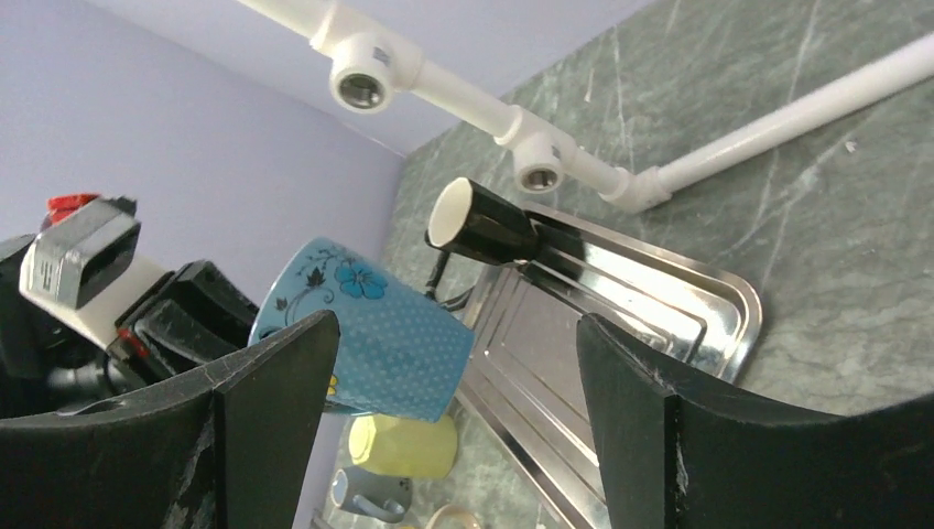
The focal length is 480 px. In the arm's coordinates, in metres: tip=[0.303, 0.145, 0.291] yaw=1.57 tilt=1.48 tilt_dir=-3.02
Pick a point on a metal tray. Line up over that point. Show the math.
Metal tray: at (682, 303)
Going straight down, the gripper lands at: (826, 436)
Gap right in the image ≈ -0.069 m
Gap up in the image ≈ 0.118 m
Image right, in the arm's axes = (cos(yaw), sin(yaw)) = (cos(1.57), sin(1.57)) = (0.001, 1.000)
Image up, in the arm's axes = (-sin(yaw), cos(yaw)) = (-1.000, 0.001)
Move = gap right × image right + gap up × image up = -0.069 × (0.001, 1.000) + 0.118 × (-1.000, 0.001) = (-0.118, -0.069) m
New position = tip + move = (0.303, 0.145) + (-0.118, -0.069) = (0.185, 0.076) m
Length of the move = √((-0.118)² + (-0.069)²) = 0.137 m
Lined up before the move (within 0.02 m)? 0.137 ≥ 0.02, so no
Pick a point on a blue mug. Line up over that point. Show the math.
Blue mug: at (406, 342)
Going straight down, the gripper lands at: (826, 436)
Gap right in the image ≈ -0.092 m
Gap up in the image ≈ 0.031 m
Image right, in the arm's axes = (cos(yaw), sin(yaw)) = (cos(1.57), sin(1.57)) = (0.001, 1.000)
Image up, in the arm's axes = (-sin(yaw), cos(yaw)) = (-1.000, 0.001)
Move = gap right × image right + gap up × image up = -0.092 × (0.001, 1.000) + 0.031 × (-1.000, 0.001) = (-0.031, -0.092) m
New position = tip + move = (0.303, 0.145) + (-0.031, -0.092) = (0.272, 0.053) m
Length of the move = √((-0.031)² + (-0.092)²) = 0.097 m
Lined up before the move (within 0.02 m)? 0.097 ≥ 0.02, so no
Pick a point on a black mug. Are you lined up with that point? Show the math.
Black mug: at (481, 228)
Going straight down, the gripper lands at: (826, 436)
Gap right in the image ≈ -0.220 m
Gap up in the image ≈ 0.240 m
Image right, in the arm's axes = (cos(yaw), sin(yaw)) = (cos(1.57), sin(1.57)) = (0.001, 1.000)
Image up, in the arm's axes = (-sin(yaw), cos(yaw)) = (-1.000, 0.001)
Move = gap right × image right + gap up × image up = -0.220 × (0.001, 1.000) + 0.240 × (-1.000, 0.001) = (-0.240, -0.220) m
New position = tip + move = (0.303, 0.145) + (-0.240, -0.220) = (0.063, -0.075) m
Length of the move = √((-0.240)² + (-0.220)²) = 0.326 m
Lined up (within 0.02 m)? 0.326 ≥ 0.02, so no
